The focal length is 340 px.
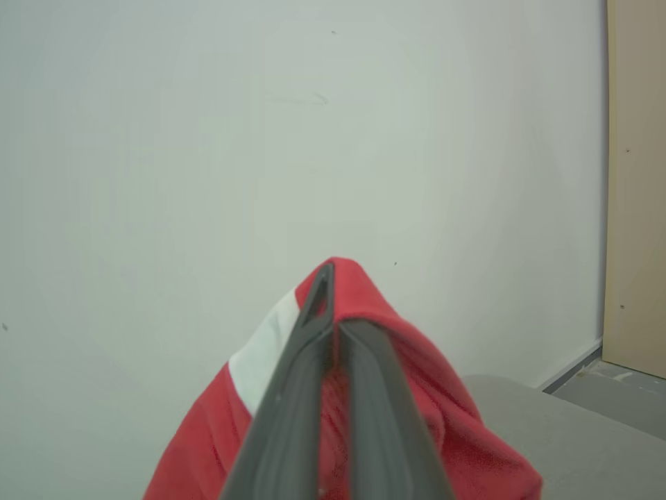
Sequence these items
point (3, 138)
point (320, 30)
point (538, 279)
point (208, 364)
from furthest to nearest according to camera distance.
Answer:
point (538, 279), point (320, 30), point (208, 364), point (3, 138)

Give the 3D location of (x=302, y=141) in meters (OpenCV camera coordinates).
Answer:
(-0.048, -0.174, 0.545)

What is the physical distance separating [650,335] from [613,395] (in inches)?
9.55

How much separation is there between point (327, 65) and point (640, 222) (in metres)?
1.076

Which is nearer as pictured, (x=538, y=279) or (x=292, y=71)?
(x=292, y=71)

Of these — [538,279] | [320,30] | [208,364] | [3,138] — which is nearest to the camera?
[3,138]

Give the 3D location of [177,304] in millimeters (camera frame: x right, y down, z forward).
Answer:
(-219, 77, 468)

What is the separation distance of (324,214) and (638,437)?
535mm

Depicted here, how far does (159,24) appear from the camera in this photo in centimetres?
43.5

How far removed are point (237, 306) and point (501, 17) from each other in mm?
833

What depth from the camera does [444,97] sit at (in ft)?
2.246

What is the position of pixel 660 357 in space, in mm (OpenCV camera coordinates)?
(1049, 342, 1013)

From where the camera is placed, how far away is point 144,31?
0.428 m

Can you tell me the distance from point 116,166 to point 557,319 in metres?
1.152

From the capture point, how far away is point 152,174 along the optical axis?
1.458ft

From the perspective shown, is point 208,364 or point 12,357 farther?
point 208,364

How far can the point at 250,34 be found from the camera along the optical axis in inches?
19.37

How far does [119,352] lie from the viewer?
0.434m

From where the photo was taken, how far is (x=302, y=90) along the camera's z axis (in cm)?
53.8

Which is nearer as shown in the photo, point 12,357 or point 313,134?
point 12,357

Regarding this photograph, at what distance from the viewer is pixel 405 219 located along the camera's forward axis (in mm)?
663

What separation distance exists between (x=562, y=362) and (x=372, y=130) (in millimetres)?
958

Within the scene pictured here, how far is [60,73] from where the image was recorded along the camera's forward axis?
38.8cm
